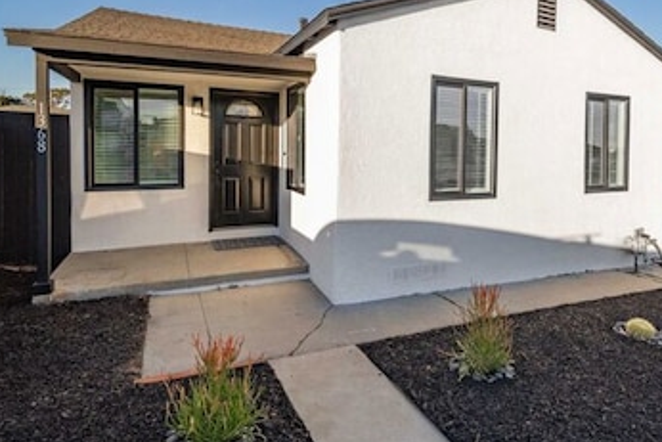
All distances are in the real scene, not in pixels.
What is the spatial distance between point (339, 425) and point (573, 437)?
1.56 meters

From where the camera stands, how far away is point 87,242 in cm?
817

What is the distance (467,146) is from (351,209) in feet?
6.00

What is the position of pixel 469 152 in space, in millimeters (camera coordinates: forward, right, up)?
(6107, 1876, 929)

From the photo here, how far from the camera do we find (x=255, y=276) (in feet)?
22.0

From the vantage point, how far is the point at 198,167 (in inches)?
329

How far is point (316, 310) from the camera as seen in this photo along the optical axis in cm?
572

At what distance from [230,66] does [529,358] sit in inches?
183

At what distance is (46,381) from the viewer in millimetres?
4305

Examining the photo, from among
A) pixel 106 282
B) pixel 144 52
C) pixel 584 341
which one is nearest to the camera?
pixel 584 341

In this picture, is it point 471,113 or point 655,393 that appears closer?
point 655,393

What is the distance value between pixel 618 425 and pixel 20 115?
849 centimetres

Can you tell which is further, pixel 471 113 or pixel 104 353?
pixel 471 113

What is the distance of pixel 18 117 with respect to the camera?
772 centimetres

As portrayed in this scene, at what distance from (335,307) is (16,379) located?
9.57 feet

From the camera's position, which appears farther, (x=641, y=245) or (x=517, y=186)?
(x=641, y=245)

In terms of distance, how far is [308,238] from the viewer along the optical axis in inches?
267

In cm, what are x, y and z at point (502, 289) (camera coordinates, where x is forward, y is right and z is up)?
(642, 237, -92)

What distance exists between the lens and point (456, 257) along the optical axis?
20.6 ft

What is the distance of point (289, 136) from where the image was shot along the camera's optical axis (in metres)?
7.64

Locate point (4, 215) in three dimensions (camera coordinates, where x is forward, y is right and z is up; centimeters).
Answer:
(789, -471, 17)

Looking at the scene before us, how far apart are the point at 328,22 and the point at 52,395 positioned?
423 cm

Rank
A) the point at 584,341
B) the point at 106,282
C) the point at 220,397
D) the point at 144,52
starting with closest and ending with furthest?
the point at 220,397 < the point at 584,341 < the point at 144,52 < the point at 106,282
